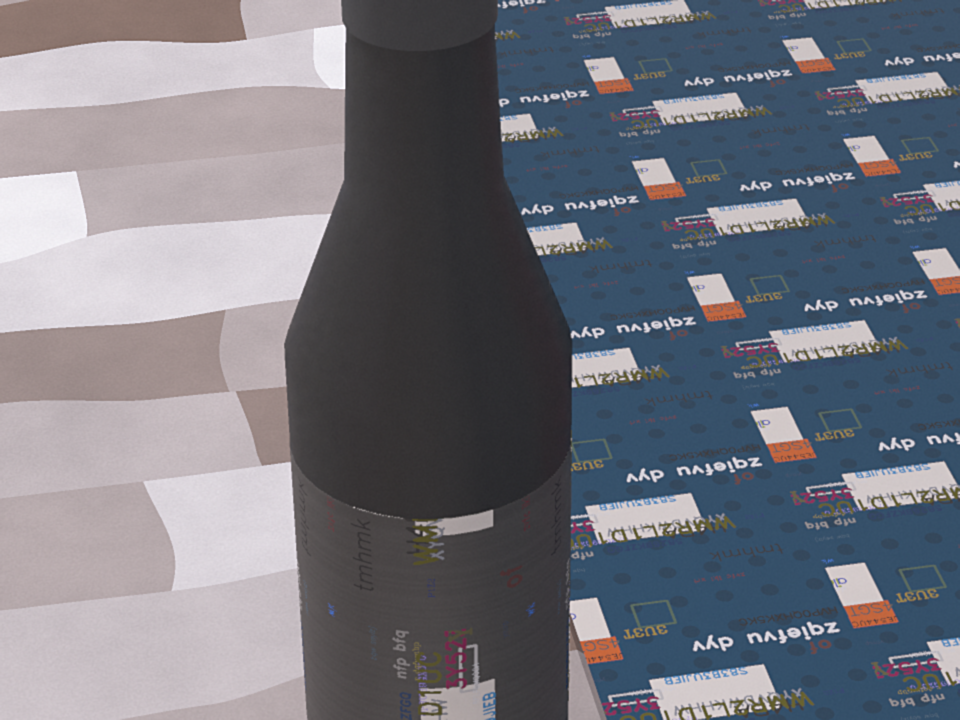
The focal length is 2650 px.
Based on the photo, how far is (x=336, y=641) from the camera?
568 millimetres

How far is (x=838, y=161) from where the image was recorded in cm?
267.2

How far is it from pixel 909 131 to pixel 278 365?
2010mm

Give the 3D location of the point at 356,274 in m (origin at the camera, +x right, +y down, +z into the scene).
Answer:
(-0.024, -0.017, 0.523)

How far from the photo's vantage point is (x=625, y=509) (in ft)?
7.225

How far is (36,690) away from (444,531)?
173 mm

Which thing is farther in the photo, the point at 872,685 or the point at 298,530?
the point at 872,685

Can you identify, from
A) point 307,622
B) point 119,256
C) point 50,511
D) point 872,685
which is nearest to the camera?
point 307,622

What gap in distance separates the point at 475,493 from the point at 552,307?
0.041m

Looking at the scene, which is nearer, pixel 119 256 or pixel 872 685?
pixel 119 256

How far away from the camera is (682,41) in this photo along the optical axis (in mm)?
2890

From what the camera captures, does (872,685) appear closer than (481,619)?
No

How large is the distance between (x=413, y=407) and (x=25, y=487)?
0.245 m

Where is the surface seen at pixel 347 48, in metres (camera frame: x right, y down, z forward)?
(-0.025, -0.060, 0.507)

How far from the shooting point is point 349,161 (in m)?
0.519

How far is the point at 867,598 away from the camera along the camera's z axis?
2.104 meters

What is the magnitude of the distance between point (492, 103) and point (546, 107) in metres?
2.270

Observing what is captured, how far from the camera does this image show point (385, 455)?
1.743ft

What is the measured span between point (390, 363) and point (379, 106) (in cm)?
5.3

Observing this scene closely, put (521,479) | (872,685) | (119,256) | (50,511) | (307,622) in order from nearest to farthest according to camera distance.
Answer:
(521,479) < (307,622) < (50,511) < (119,256) < (872,685)

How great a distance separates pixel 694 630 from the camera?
207.3 centimetres

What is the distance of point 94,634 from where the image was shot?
68.7 cm

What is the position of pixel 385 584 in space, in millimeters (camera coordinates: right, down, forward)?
(-20, 47, 550)
